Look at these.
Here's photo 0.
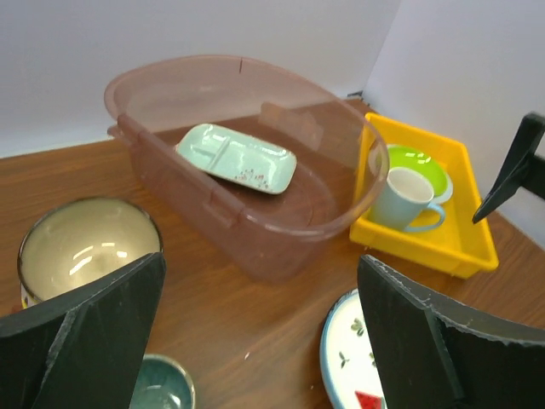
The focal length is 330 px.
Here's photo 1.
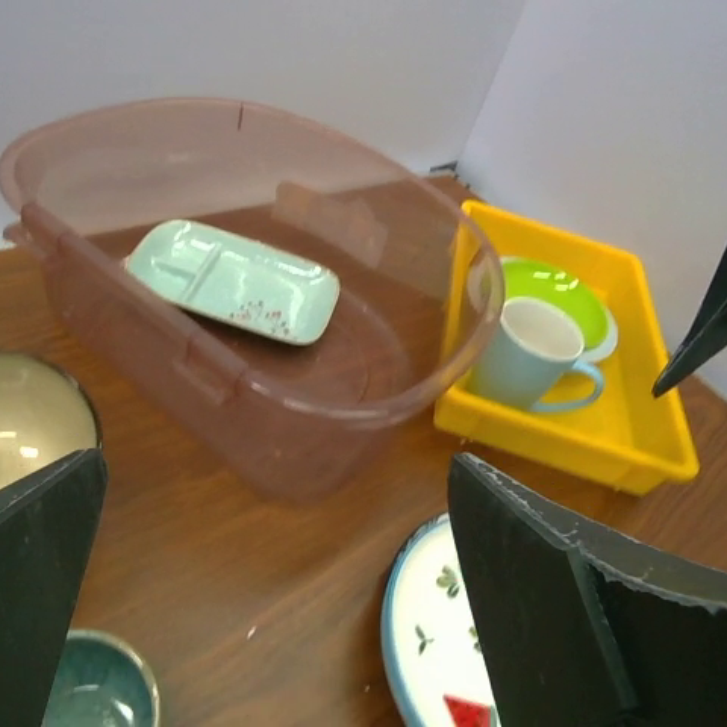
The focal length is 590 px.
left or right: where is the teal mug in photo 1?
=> Right.
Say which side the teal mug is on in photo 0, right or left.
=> Right.
